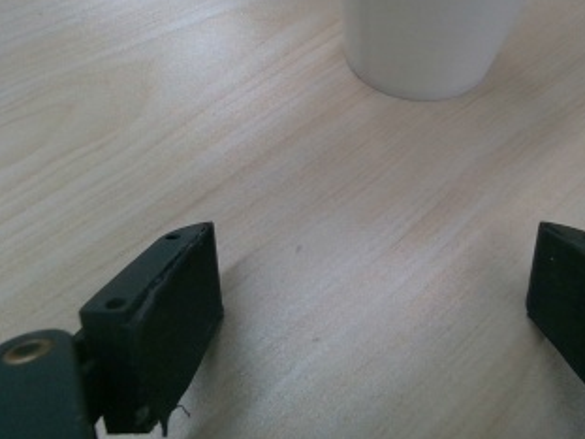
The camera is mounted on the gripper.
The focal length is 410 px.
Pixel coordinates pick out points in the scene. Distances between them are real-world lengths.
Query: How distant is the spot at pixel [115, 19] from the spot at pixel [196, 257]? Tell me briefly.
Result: About 6.1 in.
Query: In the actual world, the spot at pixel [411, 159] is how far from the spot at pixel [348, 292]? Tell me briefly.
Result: Around 2.1 in.
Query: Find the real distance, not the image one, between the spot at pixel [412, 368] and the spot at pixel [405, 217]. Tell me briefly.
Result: Close to 1.8 in.
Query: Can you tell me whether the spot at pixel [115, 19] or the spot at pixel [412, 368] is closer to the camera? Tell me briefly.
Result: Pretty sure it's the spot at pixel [412, 368].
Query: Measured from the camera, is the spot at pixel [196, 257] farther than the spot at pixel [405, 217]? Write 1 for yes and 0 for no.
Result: 0
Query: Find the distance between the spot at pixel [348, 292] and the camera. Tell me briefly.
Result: Depth: 4.6 in.
